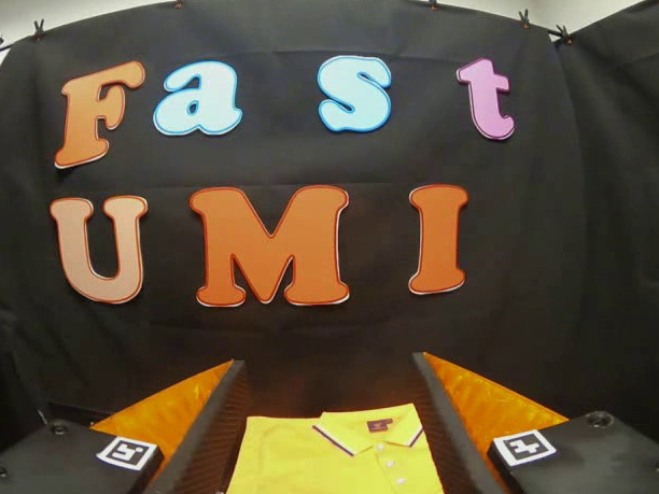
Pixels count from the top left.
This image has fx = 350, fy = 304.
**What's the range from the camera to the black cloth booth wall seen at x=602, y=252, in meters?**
0.83

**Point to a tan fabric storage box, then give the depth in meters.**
tan fabric storage box not visible

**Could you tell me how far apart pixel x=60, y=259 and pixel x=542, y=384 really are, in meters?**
1.51

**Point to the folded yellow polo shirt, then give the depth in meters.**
x=338, y=478, 0.36 m

